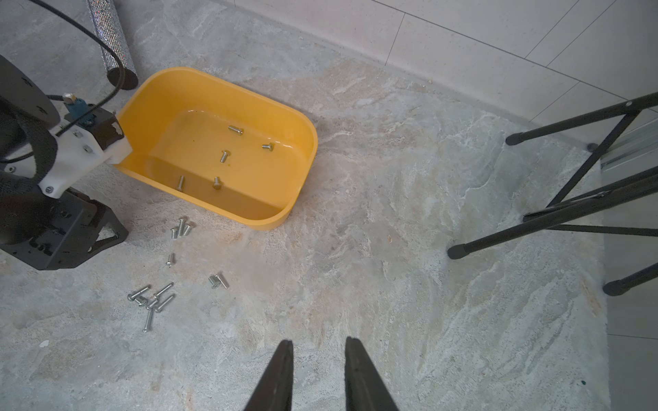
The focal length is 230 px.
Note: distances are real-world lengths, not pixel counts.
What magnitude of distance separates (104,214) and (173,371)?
184 millimetres

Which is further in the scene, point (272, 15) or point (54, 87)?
point (272, 15)

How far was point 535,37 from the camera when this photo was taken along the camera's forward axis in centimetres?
35.5

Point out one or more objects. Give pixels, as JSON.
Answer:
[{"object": "glittery silver tube", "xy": [110, 39]}]

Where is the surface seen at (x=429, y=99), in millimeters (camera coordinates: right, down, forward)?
(209, -207, 435)

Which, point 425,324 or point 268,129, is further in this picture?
point 268,129

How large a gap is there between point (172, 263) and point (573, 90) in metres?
0.679

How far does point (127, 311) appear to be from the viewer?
28.7 centimetres

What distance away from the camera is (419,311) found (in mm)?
318

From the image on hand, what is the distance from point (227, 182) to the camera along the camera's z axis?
346 mm

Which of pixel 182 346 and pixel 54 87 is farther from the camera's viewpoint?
pixel 54 87

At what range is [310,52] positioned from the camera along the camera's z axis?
1.449 feet

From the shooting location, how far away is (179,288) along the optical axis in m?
0.300

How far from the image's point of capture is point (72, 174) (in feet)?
0.699

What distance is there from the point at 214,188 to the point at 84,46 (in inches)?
14.04

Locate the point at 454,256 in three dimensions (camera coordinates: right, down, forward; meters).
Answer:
(0.197, 0.053, 0.335)

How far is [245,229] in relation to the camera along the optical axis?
33.0 centimetres

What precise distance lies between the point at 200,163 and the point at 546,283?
1.806 ft
